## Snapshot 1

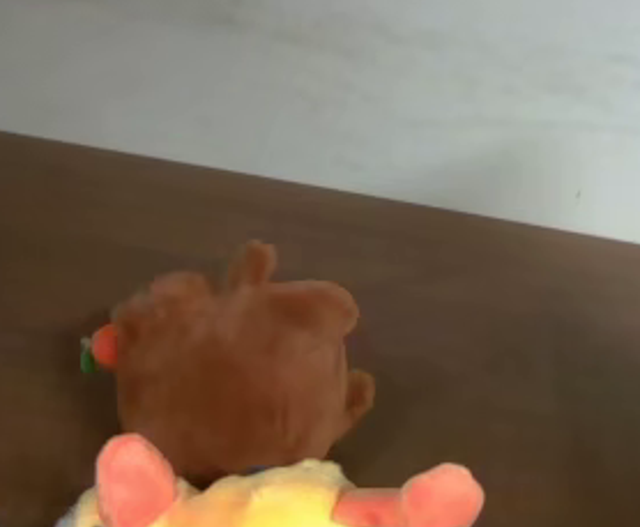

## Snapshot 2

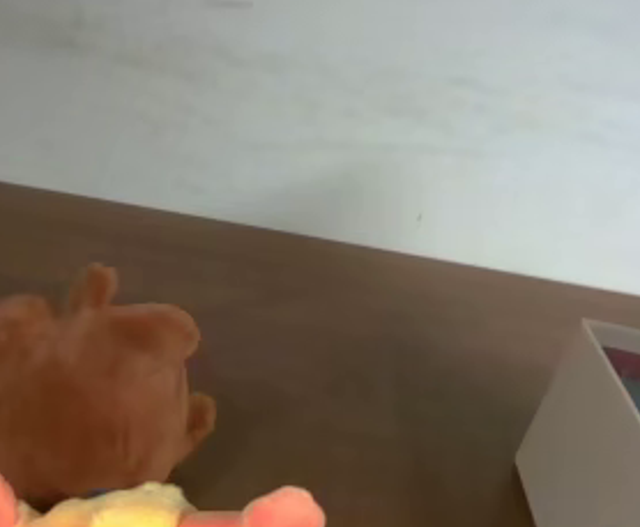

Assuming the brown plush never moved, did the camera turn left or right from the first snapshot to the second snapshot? right
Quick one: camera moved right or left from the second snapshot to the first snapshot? left
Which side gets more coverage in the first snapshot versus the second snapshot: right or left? left
